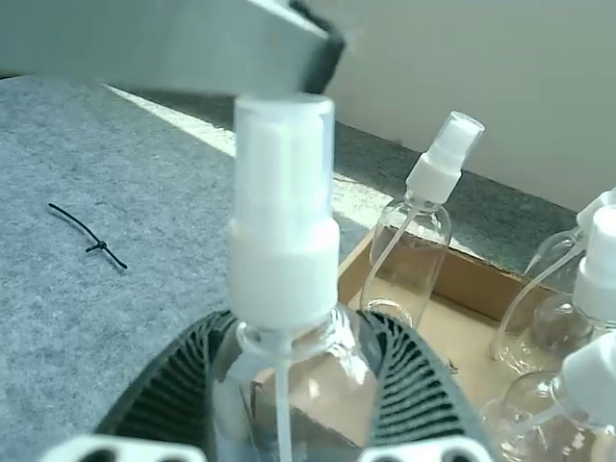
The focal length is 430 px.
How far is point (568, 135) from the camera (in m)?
0.403
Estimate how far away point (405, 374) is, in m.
0.093
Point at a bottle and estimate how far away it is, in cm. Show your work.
Pixel: (414, 221)
Endpoints: (390, 203), (451, 225)
Size in the image = sqrt((451 - 390)**2 + (225 - 203)**2) = 65 px
Actual size ~ 3.5 cm
Distance = focal length * actual size / size in the image = 430 * 3.5 / 65 = 23.2 cm
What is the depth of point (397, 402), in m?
0.087
